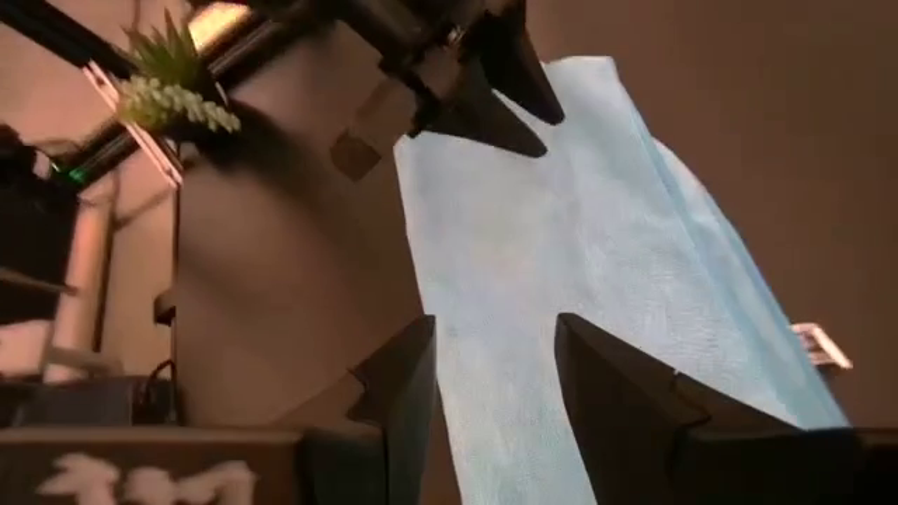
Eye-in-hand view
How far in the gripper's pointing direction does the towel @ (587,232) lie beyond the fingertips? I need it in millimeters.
189 mm
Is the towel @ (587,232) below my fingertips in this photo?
no
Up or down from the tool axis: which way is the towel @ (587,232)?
down
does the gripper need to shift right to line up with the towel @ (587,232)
yes
